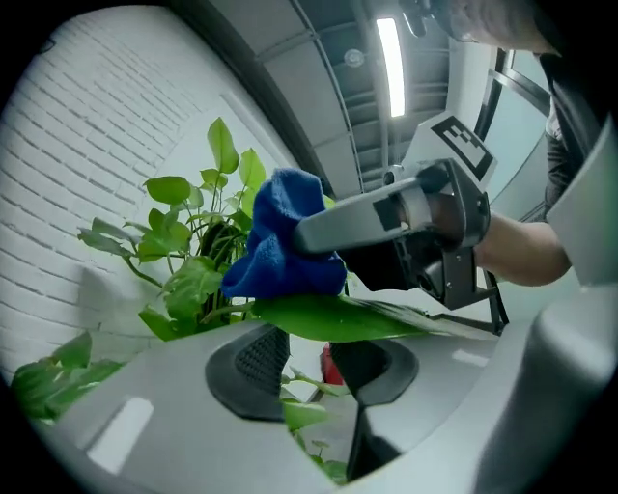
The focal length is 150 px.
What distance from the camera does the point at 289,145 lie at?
204.9 cm

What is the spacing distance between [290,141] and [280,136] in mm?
221

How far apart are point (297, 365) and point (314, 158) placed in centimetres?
256.0

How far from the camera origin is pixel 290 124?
174.1 cm

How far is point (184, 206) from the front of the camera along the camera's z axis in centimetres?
32.0

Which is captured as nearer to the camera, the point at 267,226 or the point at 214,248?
the point at 267,226

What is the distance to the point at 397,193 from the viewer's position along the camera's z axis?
0.261 ft

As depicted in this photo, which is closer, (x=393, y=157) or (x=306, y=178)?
(x=306, y=178)

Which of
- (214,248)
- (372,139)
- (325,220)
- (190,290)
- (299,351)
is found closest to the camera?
(325,220)

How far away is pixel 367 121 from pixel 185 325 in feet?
8.762

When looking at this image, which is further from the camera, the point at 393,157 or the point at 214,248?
the point at 393,157

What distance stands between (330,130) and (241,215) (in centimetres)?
198.9

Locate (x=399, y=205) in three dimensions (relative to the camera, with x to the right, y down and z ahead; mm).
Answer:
(57, -24, 80)

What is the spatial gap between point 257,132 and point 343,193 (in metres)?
2.043

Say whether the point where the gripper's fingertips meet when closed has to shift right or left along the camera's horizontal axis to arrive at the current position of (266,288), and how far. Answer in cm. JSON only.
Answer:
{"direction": "left", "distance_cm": 3.6}

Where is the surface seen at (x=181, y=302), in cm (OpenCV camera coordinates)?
(-12.9, 5.9, 11.5)

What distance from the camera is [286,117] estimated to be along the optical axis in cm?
162.4

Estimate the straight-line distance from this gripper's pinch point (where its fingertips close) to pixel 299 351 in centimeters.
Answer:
135.3

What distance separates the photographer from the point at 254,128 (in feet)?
3.700

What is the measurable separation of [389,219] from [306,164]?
2795 millimetres

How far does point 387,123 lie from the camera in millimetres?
1683

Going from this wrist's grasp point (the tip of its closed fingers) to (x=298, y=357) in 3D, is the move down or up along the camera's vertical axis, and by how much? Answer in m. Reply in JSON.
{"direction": "down", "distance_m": 0.932}

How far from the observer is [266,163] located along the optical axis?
4.359 feet

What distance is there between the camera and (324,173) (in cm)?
227.5

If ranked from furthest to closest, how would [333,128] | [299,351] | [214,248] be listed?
[333,128] > [299,351] > [214,248]

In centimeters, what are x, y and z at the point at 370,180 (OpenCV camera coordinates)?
(136.1, -139.5, 288.9)

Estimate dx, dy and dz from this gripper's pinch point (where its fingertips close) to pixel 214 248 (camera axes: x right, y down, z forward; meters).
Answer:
(-0.235, -0.044, 0.212)
